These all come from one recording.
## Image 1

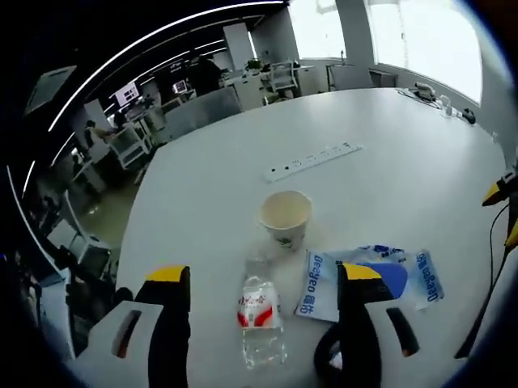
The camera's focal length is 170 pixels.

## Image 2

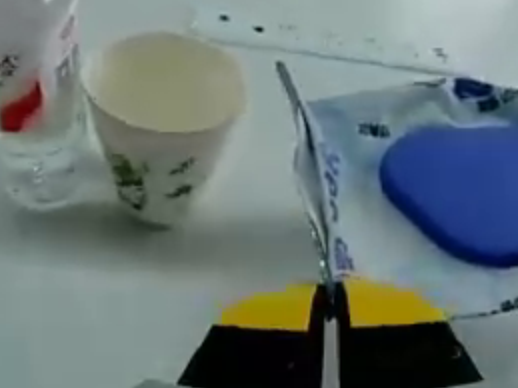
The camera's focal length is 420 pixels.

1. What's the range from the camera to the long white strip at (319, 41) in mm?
362 millimetres
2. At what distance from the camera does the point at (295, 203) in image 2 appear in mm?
249 millimetres
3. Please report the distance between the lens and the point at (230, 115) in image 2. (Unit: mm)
175 millimetres
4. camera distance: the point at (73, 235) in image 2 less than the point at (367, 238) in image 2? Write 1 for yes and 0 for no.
0
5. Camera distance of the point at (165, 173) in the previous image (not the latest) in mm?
553 millimetres
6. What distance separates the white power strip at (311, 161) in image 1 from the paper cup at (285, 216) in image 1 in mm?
209 millimetres
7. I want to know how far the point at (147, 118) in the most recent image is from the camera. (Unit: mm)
211 millimetres
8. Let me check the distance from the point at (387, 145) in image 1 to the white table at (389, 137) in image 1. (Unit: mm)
57 millimetres
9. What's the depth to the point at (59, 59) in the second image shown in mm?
145 millimetres
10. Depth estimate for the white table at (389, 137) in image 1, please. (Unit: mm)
426 millimetres
